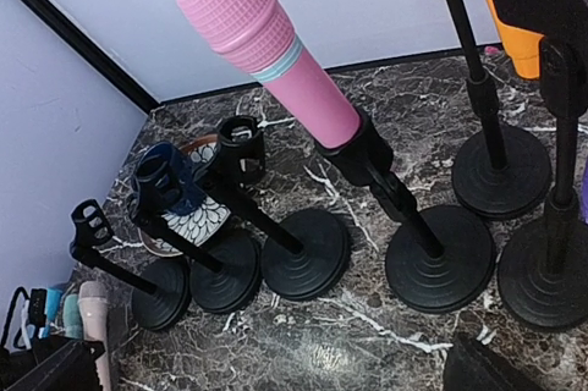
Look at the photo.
Input: If you crop this photo from the top edge downward, is the dark blue mug the last of the two to be cut away, compared with the pink microphone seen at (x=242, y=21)?
A) yes
B) no
Output: A)
Input: If an object at the centre and the dark blue mug were listed from left to right, would the dark blue mug be listed before or after the centre object?
A) after
B) before
Output: B)
Input: Which side edge of the image is the dark blue mug close to, left or right?
A) right
B) left
Output: B)
Input: If you cropped rows off the bottom of the photo one at a time, which of the dark blue mug or the pink microphone would disappear first?
A) the dark blue mug
B) the pink microphone
Output: A)
